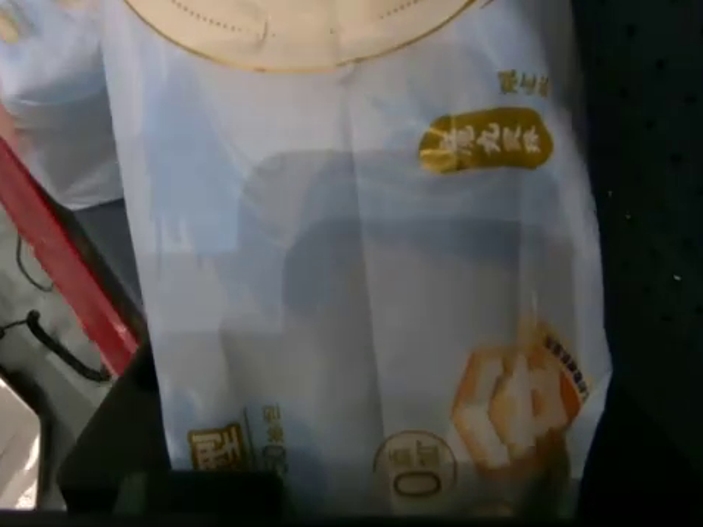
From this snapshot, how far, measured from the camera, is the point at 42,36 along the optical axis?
0.536 ft

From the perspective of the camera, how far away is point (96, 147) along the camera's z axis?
204mm

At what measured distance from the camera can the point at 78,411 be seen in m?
0.998

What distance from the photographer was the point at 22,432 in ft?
2.795

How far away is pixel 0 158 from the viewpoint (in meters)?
0.270

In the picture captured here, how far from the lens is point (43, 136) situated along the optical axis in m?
0.178

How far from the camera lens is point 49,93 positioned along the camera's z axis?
16.1cm

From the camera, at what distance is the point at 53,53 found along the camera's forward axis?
163mm

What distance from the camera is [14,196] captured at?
272 mm
